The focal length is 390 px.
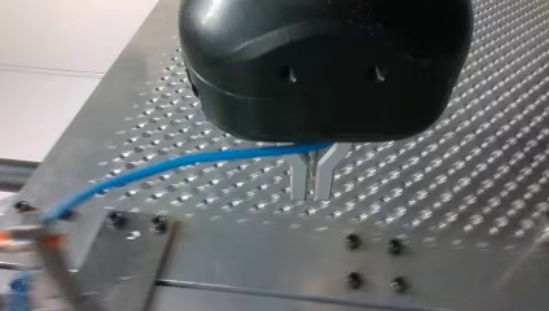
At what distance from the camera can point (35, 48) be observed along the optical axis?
5.004 feet

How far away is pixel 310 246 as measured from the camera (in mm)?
282

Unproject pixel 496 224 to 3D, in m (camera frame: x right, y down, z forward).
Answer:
(0.169, 0.047, 0.306)

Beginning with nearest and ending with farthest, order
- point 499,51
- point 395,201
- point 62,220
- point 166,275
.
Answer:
point 166,275
point 62,220
point 395,201
point 499,51

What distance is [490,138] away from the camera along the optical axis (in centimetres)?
38.2

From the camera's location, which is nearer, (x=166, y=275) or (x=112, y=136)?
(x=166, y=275)

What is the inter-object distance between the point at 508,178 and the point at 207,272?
0.874ft

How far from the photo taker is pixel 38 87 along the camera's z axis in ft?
5.015

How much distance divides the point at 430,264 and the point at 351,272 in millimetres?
58

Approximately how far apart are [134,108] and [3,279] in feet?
0.613

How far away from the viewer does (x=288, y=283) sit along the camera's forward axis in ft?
0.855

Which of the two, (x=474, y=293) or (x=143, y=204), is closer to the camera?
(x=474, y=293)

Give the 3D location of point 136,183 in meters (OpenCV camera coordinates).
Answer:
(-0.112, 0.015, 0.314)

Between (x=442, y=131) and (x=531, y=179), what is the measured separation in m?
0.086

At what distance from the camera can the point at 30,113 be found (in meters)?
1.418

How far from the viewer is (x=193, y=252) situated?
273 mm

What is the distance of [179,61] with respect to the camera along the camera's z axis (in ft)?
1.465
